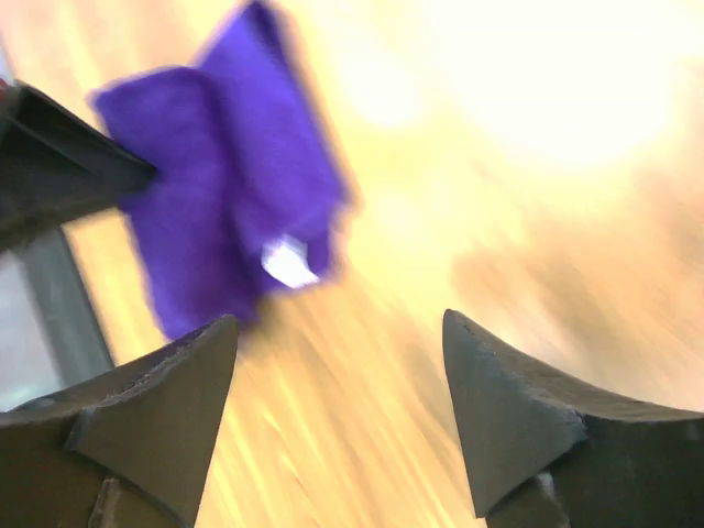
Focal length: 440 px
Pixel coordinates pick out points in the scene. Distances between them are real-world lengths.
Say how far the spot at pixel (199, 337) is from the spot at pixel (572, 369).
Best guess: 14.6 cm.
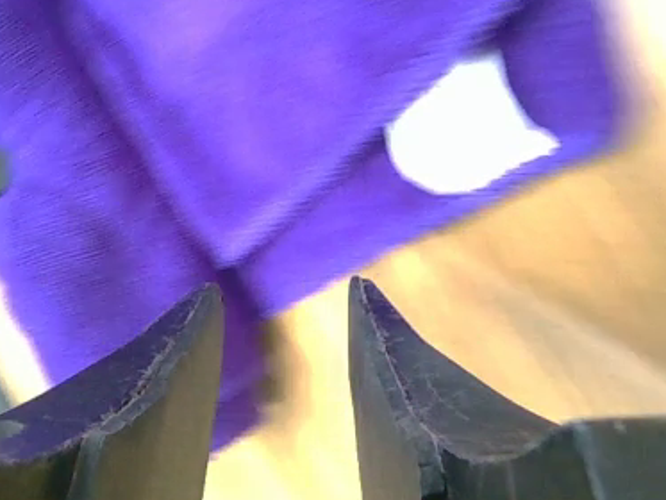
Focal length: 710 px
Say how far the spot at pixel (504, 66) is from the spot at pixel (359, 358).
Best guess: 6.0 cm.
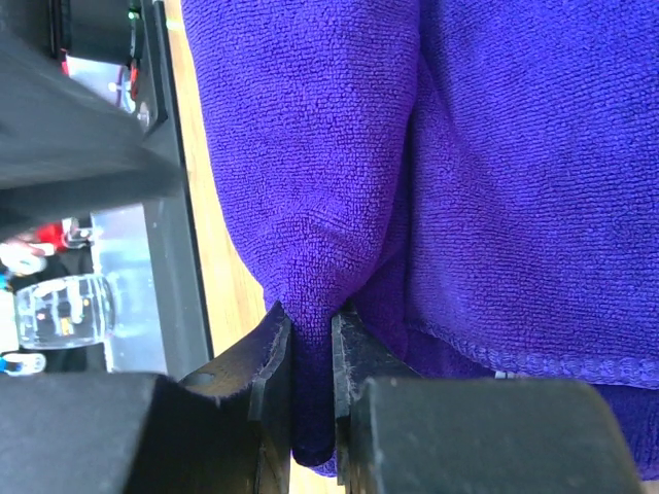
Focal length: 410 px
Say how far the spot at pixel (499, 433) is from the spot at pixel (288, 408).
Best guess: 8.6 cm.
